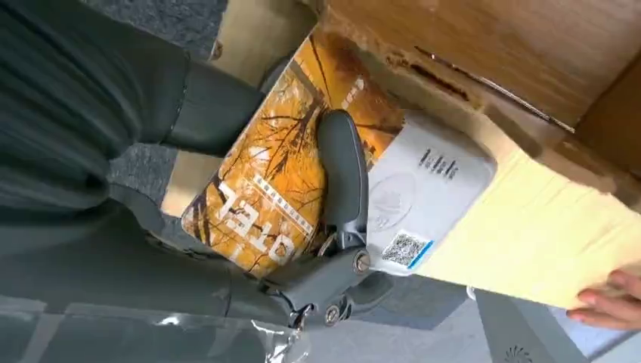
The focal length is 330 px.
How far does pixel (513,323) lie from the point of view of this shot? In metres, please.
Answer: Close to 1.089 metres.
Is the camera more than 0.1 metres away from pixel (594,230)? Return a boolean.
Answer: True
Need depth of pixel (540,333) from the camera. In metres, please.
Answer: Maybe 1.003 metres.
